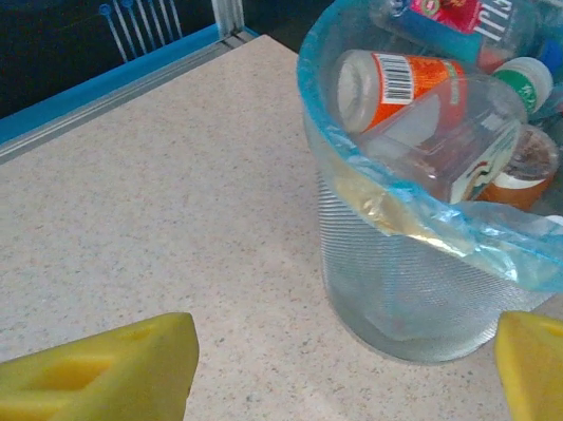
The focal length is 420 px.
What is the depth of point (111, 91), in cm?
68.6
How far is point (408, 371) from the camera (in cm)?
41.7
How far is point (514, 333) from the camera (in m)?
0.08
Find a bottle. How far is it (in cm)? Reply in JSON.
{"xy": [439, 5], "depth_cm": 30.4}
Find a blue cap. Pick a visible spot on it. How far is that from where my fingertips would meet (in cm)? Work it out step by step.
Where the fingertips would meet: at (345, 332), depth ≈ 9.3 cm
Blue cap: at (550, 56), depth ≈ 33.4 cm
Ahead = object depth - fingertip depth = 33.4 - 9.3 = 24.1 cm
Right of the fingertips ≈ 17.0 cm
Down from the fingertips ≈ -13.5 cm
Straight-line distance = sqrt(ahead^2 + right^2 + down^2) = sqrt(24.1^2 + 17.0^2 + (-13.5)^2) = 32.4 cm
